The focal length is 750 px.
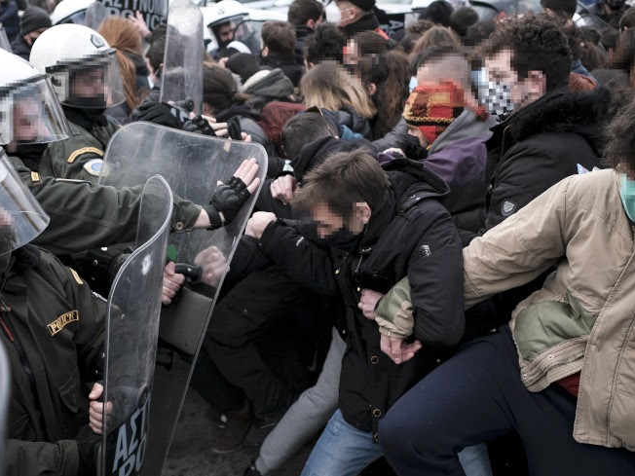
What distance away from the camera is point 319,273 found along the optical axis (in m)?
2.82

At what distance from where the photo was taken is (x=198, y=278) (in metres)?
2.58

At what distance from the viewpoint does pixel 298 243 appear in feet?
9.37

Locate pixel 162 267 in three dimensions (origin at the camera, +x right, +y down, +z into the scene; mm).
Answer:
(-427, 80, 2064)

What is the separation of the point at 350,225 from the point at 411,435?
695mm

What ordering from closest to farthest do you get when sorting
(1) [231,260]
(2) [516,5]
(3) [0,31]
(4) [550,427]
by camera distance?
(4) [550,427], (1) [231,260], (3) [0,31], (2) [516,5]

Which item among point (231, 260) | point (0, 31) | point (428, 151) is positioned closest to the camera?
point (231, 260)

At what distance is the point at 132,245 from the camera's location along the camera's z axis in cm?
278

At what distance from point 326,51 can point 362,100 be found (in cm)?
108

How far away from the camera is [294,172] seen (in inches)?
114

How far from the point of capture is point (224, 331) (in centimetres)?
345

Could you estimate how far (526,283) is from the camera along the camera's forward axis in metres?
2.46

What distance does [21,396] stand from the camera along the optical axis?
207cm

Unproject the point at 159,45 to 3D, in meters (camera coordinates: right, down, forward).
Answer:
(-1.07, -1.31, 5.09)

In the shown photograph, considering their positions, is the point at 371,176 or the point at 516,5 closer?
the point at 371,176

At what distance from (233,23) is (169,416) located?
251 inches

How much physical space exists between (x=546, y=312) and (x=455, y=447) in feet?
1.62

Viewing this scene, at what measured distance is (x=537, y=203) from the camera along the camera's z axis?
2.25 meters

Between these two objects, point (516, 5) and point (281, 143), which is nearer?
point (281, 143)

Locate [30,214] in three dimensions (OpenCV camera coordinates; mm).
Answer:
(-841, -69, 2196)

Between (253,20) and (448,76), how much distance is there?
293 inches

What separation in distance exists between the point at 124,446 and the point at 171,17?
2503 millimetres
